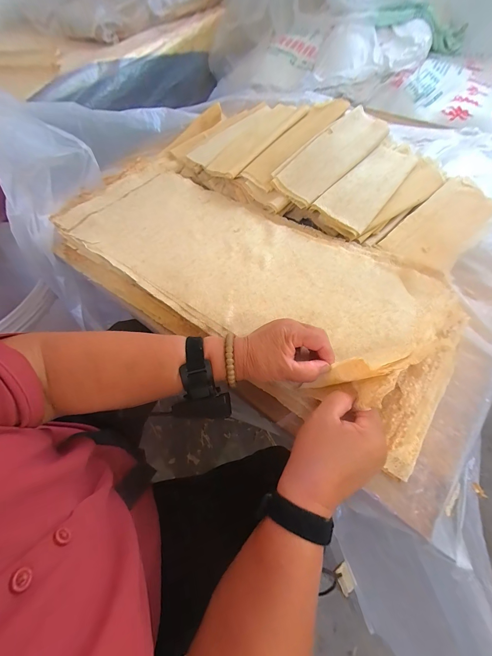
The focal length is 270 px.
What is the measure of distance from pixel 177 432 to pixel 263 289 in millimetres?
629

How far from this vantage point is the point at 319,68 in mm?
1138

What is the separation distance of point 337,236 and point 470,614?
557 mm

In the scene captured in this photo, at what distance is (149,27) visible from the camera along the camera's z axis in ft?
3.148

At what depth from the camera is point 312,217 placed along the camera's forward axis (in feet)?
1.778

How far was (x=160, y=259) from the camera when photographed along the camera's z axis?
1.632 feet

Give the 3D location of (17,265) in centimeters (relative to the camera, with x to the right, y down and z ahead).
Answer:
(-75.8, -20.8, 89.8)

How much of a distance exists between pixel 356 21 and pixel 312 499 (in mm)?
1718

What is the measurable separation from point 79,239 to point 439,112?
1289mm

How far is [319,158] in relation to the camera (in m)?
0.552

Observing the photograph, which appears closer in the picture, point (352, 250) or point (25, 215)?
point (352, 250)

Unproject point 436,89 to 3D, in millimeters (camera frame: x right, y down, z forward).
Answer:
(706, -884, 1002)

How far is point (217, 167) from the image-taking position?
0.607m

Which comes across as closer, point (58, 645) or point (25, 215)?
point (58, 645)

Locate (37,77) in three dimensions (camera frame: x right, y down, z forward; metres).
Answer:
(-0.590, -0.710, 0.766)

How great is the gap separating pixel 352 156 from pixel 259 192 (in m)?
0.204

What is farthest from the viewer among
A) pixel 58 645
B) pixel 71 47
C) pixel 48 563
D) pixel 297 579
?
pixel 71 47

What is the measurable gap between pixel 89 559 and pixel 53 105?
873 mm

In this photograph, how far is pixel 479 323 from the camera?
1.440 ft

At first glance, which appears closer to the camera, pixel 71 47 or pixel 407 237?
pixel 407 237

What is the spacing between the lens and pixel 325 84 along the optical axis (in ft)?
3.603

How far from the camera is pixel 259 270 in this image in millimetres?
471

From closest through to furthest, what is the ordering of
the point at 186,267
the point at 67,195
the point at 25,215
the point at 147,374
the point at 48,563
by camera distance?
the point at 48,563 < the point at 147,374 < the point at 186,267 < the point at 25,215 < the point at 67,195
